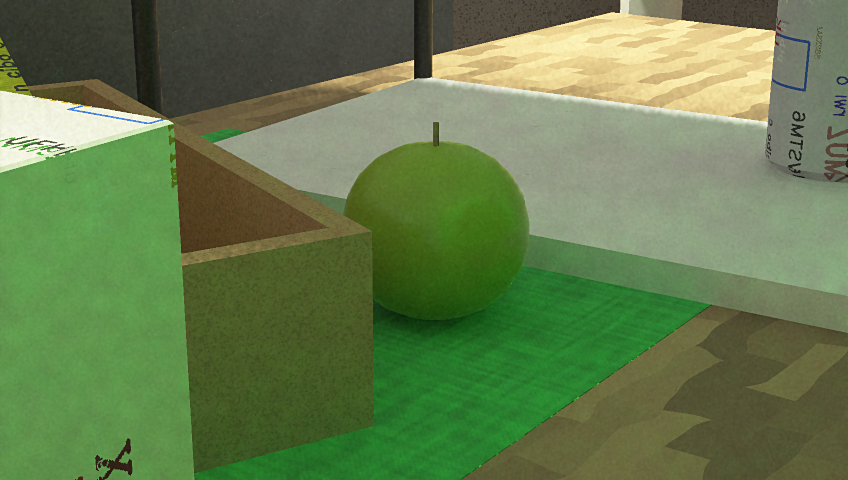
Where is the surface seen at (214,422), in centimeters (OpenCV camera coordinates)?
(-7.1, 6.2, 45.2)

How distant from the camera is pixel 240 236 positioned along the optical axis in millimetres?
540

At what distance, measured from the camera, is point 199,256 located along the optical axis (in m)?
0.438

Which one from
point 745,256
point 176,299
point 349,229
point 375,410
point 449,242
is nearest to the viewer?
point 176,299

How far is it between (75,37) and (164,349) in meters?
0.897

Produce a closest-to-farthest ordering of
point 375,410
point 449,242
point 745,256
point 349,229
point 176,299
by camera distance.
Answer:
point 176,299 → point 349,229 → point 375,410 → point 449,242 → point 745,256

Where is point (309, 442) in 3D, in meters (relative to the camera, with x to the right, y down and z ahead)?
(-0.041, 0.072, 0.475)

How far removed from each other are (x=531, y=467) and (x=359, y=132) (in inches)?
16.29

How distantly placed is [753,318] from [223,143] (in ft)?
1.180

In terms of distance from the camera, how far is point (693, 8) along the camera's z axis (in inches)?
171.32

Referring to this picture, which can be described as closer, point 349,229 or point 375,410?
point 349,229

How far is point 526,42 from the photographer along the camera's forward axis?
1.237 m

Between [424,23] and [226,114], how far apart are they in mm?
160

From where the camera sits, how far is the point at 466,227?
545 mm

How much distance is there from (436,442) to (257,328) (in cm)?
7.8

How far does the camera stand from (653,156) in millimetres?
786

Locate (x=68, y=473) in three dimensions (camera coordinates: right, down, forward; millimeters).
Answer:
(-73, 48, 273)

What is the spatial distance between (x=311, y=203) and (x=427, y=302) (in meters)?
0.086

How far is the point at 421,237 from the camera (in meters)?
0.544

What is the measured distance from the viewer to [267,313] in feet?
1.480

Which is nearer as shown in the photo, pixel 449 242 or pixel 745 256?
pixel 449 242

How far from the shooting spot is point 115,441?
11.13 inches
